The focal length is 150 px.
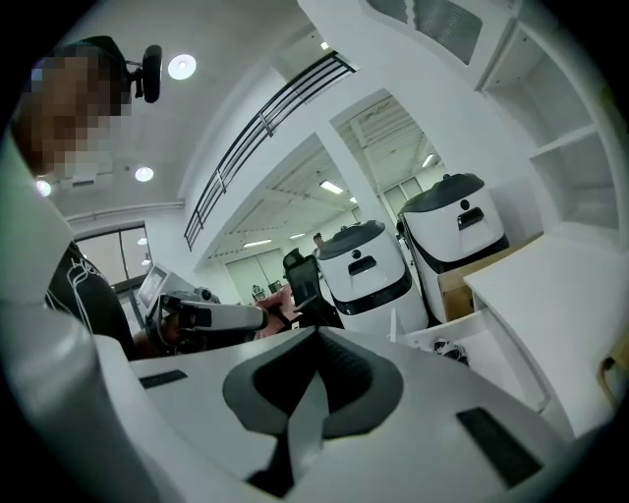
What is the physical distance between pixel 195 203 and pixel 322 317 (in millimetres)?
4623

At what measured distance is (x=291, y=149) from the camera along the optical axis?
1765 mm

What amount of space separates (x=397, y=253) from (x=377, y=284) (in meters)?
0.233

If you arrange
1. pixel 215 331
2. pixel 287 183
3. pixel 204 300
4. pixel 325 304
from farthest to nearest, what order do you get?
pixel 287 183, pixel 325 304, pixel 204 300, pixel 215 331

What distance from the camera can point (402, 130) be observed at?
7.865 feet

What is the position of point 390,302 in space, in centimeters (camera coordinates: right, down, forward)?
(46.1, 30.1, 84.0)

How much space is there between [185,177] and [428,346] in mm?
6047

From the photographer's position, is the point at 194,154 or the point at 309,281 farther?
the point at 194,154

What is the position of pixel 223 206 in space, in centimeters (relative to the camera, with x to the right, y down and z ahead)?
(-189.4, -95.9, 267.9)

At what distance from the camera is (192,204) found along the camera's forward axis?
358.5cm

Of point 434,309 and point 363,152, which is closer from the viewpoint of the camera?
point 434,309

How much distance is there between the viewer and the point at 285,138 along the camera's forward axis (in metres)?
1.761

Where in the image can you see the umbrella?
[450, 349]

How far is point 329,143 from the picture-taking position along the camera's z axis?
1.541m

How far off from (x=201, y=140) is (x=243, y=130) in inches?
72.35

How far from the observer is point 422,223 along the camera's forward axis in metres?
0.743

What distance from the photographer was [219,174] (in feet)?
9.009

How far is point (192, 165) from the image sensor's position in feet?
10.571
